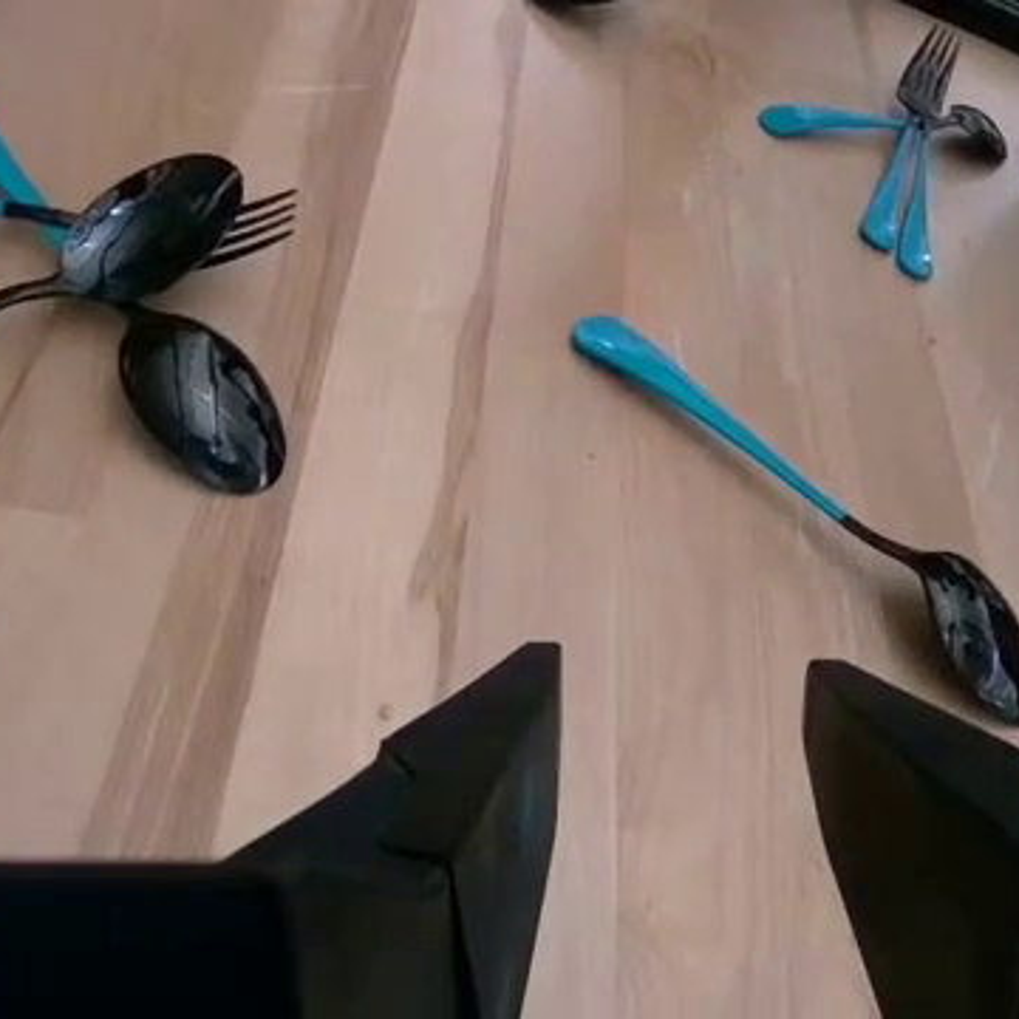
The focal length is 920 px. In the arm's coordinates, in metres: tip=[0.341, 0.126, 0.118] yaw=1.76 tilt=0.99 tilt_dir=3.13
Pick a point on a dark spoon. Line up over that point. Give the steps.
Dark spoon: at (196, 394)
Where the gripper would land: (485, 894)
Offset right in the picture ≈ -0.089 m
Offset up in the picture ≈ 0.112 m
Picture right, in the arm's axes = (cos(yaw), sin(yaw)) = (cos(1.76), sin(1.76)) = (-0.188, 0.982)
Picture up, in the arm's axes = (-sin(yaw), cos(yaw)) = (-0.982, -0.188)
Move = offset right × picture right + offset up × picture up = -0.089 × (-0.188, 0.982) + 0.112 × (-0.982, -0.188) = (-0.093, -0.108) m
Target = tip + move = (0.341, 0.126) + (-0.093, -0.108) = (0.248, 0.018) m
Distance to move = √((-0.093)² + (-0.108)²) = 0.143 m
Lined up already (within 0.02 m)? 0.143 ≥ 0.02, so no
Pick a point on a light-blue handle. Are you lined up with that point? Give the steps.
Light-blue handle: at (607, 341)
Where the gripper would land: (485, 894)
Offset right in the picture ≈ 0.025 m
Offset up in the picture ≈ 0.174 m
Picture right, in the arm's axes = (cos(yaw), sin(yaw)) = (cos(1.76), sin(1.76)) = (-0.188, 0.982)
Picture up, in the arm's axes = (-sin(yaw), cos(yaw)) = (-0.982, -0.188)
Move = offset right × picture right + offset up × picture up = 0.025 × (-0.188, 0.982) + 0.174 × (-0.982, -0.188) = (-0.176, -0.008) m
Target = tip + move = (0.341, 0.126) + (-0.176, -0.008) = (0.165, 0.118) m
Distance to move = √((-0.176)² + (-0.008)²) = 0.176 m
Lined up (within 0.02 m)? 0.176 ≥ 0.02, so no
